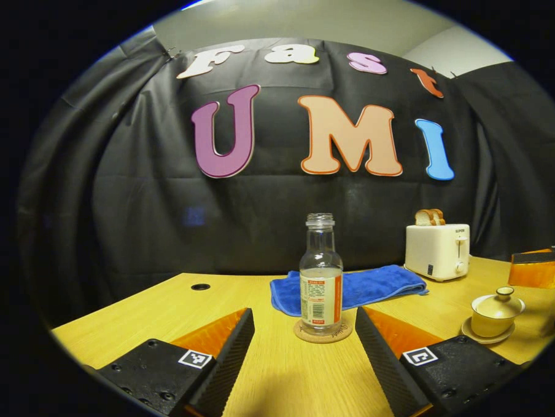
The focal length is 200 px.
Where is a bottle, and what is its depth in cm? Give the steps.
Location: (318, 265)
Endpoints: (300, 274), (342, 274)
Apparent size = 342 - 300 = 42 px
Actual size ~ 5.3 cm
Distance from the camera = focal length * actual size / apparent size = 200 * 5.3 / 42 = 25.2 cm
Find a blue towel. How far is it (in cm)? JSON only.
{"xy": [373, 285], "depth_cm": 39.0}
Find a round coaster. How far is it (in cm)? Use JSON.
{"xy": [345, 328], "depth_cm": 25.7}
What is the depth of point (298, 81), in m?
0.512
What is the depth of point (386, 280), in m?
0.403
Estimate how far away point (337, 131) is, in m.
0.522
